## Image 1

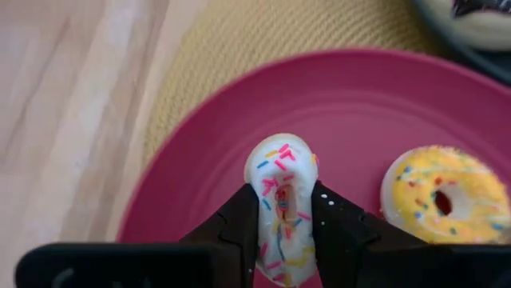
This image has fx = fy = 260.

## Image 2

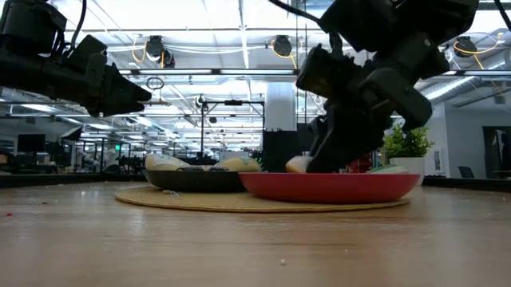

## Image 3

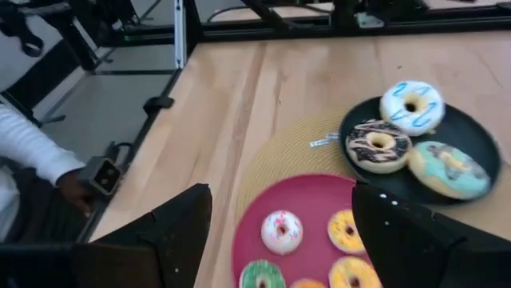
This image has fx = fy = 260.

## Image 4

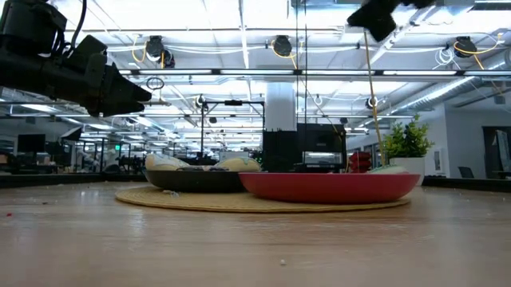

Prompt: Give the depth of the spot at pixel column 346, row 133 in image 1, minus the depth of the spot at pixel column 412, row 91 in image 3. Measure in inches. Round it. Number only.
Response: -10

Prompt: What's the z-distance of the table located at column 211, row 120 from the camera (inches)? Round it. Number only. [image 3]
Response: 19

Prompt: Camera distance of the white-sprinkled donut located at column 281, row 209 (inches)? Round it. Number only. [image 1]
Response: 4

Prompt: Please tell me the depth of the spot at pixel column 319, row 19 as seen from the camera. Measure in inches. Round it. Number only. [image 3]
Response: 24

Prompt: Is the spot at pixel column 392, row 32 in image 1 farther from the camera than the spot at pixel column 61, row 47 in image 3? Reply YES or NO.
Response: NO

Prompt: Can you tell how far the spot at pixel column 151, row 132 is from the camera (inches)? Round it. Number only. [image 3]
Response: 19

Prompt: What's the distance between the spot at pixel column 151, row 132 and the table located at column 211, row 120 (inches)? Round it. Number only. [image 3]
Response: 4

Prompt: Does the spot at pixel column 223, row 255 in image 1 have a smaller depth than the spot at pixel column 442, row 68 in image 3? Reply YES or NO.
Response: YES

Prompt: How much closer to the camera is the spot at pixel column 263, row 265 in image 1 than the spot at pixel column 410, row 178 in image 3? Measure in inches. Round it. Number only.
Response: 10

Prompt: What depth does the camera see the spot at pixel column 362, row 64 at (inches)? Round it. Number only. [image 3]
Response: 20

